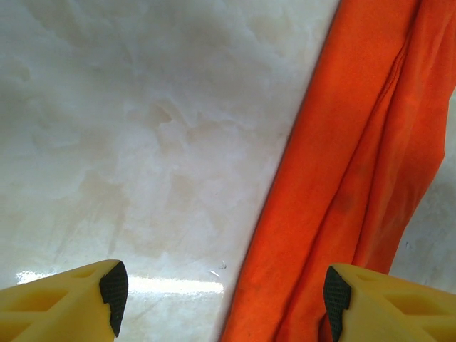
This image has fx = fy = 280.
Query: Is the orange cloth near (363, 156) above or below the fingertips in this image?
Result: above
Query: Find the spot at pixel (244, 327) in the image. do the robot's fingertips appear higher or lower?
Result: higher
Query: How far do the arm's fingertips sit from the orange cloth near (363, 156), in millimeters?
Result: 186
